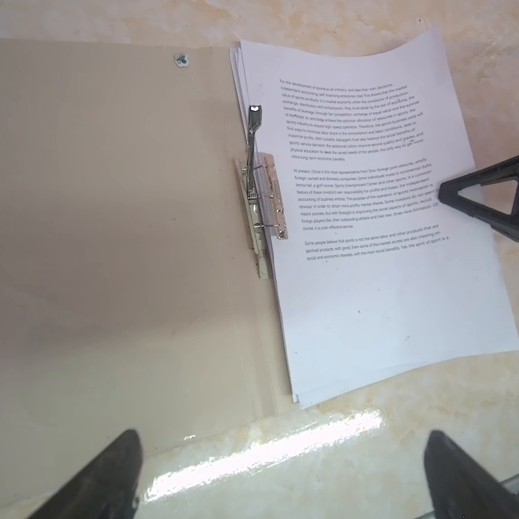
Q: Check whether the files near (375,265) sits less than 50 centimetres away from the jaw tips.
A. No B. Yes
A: B. Yes
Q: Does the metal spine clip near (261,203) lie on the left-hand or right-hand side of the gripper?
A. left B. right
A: A. left
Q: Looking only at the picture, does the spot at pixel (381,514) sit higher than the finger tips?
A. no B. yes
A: A. no
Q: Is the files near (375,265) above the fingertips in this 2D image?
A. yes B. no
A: A. yes
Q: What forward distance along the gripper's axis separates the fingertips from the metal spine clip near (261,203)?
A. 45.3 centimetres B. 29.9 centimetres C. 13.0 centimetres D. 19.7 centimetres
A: D. 19.7 centimetres
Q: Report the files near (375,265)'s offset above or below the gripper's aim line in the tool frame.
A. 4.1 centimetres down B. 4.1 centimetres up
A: A. 4.1 centimetres down
